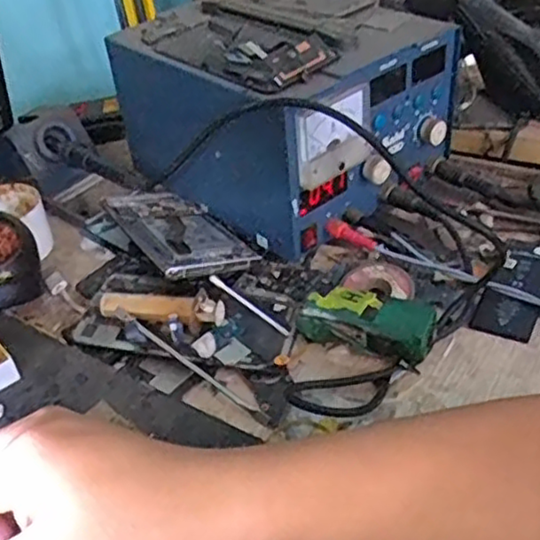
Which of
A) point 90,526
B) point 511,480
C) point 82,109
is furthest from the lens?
point 82,109

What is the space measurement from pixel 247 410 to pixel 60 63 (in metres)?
0.567

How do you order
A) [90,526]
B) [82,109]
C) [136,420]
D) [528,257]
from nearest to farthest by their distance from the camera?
1. [90,526]
2. [136,420]
3. [528,257]
4. [82,109]

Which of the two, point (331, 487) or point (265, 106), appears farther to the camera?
point (265, 106)

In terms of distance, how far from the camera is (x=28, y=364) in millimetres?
450

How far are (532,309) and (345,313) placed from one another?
12.8 cm

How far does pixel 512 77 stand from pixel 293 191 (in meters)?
0.210

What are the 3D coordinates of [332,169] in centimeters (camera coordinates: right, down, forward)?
(4.4, -7.1, 49.0)

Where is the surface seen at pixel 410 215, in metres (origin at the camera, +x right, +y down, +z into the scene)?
(0.110, -0.043, 0.548)

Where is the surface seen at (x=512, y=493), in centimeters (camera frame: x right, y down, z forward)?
(10.4, 9.6, 29.9)

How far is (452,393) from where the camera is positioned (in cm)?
42.0

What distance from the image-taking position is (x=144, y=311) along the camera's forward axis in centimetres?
46.6

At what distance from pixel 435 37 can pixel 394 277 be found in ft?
0.608

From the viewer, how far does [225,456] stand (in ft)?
0.998

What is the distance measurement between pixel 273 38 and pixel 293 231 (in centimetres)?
14.9

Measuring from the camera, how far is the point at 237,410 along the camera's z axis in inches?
16.88

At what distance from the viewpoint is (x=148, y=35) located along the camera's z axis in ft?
1.844

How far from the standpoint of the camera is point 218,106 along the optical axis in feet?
1.627

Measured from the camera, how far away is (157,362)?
0.459 meters

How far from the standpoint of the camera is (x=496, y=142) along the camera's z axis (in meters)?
0.701

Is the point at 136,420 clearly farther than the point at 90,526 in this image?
Yes

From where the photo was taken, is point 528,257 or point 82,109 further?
point 82,109

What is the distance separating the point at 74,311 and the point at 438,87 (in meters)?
0.331
